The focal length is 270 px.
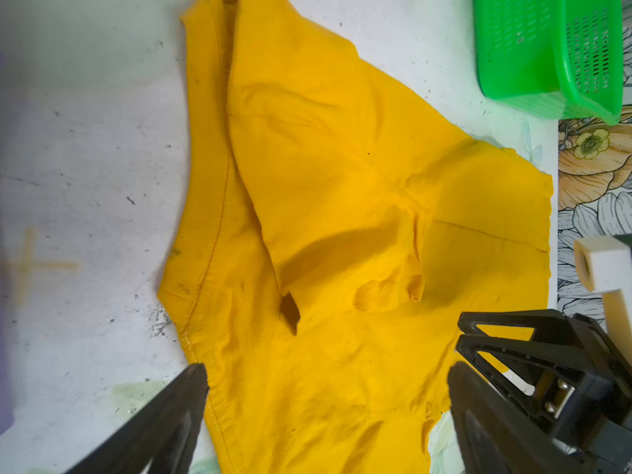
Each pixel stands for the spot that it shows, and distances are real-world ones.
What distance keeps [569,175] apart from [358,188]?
689 millimetres

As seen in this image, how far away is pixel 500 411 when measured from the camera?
69 millimetres

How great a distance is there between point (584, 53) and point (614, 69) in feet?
0.18

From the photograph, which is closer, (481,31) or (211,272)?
(211,272)

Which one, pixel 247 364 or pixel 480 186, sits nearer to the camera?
pixel 247 364

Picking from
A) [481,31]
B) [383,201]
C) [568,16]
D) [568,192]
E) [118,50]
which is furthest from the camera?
[568,192]

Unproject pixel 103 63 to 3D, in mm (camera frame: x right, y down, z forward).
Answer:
(-104, -80, 134)

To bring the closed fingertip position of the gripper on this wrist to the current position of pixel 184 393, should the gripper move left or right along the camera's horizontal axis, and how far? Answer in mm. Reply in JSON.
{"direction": "left", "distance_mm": 44}

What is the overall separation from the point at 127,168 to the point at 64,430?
0.388ft

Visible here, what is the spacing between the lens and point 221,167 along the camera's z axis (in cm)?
16.4

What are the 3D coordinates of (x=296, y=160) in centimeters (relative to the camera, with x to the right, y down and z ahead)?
(-1.3, -5.0, 18.4)

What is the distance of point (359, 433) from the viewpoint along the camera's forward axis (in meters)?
0.22

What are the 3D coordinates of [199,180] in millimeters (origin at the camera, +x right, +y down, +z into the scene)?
(-67, -31, 158)

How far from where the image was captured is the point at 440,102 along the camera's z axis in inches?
11.66

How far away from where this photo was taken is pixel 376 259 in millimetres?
199

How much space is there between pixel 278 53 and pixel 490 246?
1.182 ft

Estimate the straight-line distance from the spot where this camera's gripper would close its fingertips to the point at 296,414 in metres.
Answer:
0.12

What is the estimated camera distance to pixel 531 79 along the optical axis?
0.961ft

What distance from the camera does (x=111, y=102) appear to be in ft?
0.45

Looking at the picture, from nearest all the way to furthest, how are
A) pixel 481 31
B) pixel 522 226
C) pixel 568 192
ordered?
pixel 481 31 → pixel 522 226 → pixel 568 192

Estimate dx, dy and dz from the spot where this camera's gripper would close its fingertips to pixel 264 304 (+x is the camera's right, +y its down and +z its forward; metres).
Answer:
(-0.038, -0.006, 0.085)

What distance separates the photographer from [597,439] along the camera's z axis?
0.16 m

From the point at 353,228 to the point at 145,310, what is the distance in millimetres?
145

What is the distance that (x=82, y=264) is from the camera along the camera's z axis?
0.436ft

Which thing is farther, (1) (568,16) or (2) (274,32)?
(1) (568,16)

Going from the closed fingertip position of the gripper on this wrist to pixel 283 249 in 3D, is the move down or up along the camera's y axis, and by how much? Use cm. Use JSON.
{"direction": "up", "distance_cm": 4.0}

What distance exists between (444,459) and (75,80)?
454mm
